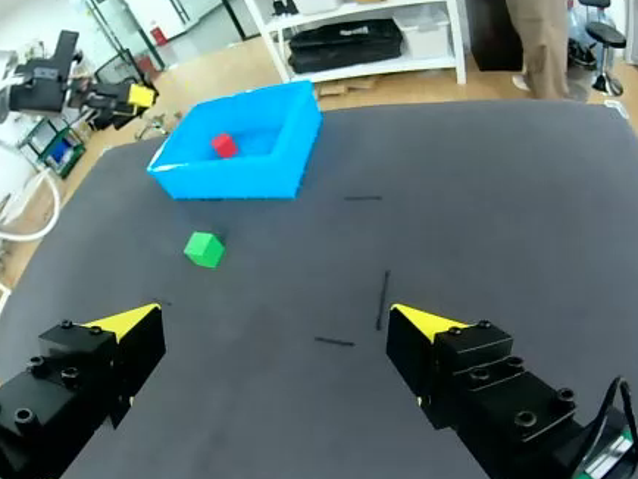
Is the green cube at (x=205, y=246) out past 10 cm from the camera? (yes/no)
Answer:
Yes
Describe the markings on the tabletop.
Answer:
The dark grey tabletop has a few short, thin black lines on it.
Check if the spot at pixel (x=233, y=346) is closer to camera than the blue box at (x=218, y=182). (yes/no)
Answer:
Yes
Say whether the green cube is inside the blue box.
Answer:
No, the green cube is on the table outside the box.
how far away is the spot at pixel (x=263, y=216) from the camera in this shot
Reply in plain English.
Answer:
Roughly 38.1 cm from the viewpoint.
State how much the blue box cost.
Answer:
Can't tell from the photo.
